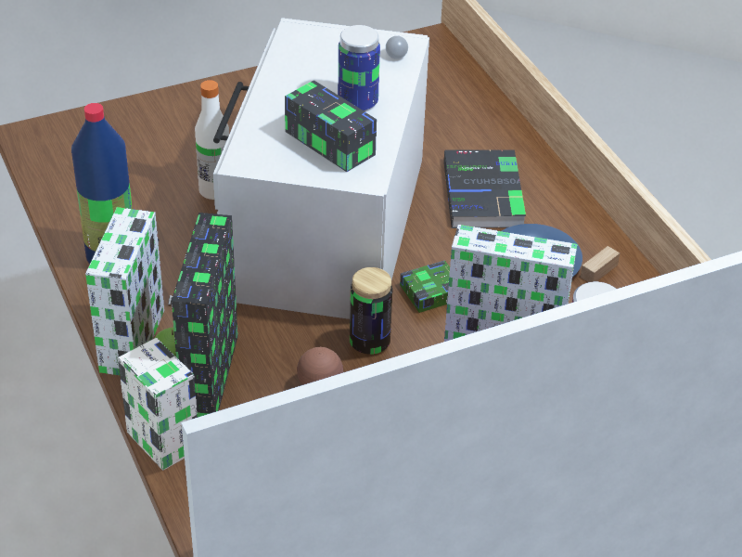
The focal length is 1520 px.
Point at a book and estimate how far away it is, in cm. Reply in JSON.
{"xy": [483, 188], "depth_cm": 275.2}
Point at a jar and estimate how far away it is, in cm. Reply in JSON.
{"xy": [370, 310], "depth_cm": 240.0}
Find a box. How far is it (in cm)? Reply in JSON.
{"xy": [427, 285], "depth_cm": 255.7}
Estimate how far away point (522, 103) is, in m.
2.957
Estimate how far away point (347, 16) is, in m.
4.916
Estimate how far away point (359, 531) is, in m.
2.074
